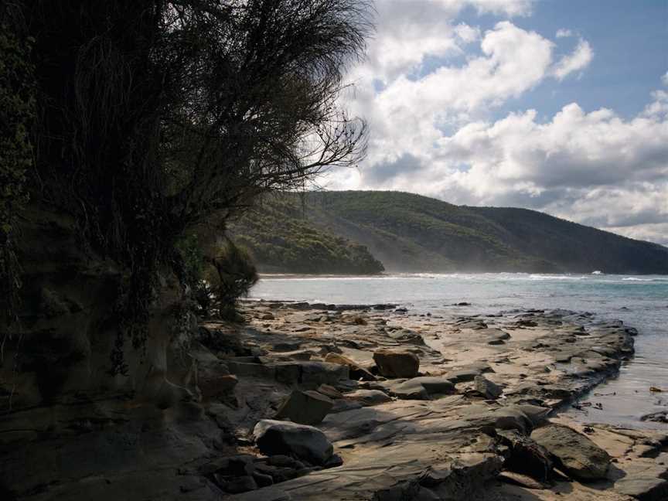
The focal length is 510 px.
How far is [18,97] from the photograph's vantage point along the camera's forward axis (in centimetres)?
330

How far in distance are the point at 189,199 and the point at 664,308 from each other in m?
28.4

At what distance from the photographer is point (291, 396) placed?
17.7 feet

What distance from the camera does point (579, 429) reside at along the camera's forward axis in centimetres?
588

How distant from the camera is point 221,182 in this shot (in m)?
5.02

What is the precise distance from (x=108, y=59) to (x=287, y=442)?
351cm

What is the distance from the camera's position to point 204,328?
8.00 m

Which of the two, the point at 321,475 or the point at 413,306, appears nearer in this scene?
the point at 321,475

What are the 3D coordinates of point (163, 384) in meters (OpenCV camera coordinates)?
(-1.52, 1.20, 4.54)

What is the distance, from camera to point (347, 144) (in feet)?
21.2

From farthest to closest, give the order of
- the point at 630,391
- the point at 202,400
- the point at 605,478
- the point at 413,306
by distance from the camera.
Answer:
the point at 413,306
the point at 630,391
the point at 202,400
the point at 605,478

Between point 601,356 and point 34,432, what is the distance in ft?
35.4

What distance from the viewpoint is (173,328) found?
4.82 metres

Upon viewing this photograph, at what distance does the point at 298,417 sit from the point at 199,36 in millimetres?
3827

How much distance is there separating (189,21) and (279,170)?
1.98 metres

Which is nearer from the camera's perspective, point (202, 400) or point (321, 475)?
point (321, 475)

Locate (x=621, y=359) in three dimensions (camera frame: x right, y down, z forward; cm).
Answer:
(616, 235, 1091)

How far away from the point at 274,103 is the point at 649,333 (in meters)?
15.6

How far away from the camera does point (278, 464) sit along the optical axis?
4.18 metres

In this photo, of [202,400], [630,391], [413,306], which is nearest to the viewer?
[202,400]

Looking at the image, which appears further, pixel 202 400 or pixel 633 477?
pixel 202 400

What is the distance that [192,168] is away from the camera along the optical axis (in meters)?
5.29

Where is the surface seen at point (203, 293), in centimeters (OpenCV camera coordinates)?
(-278, 92, 1087)
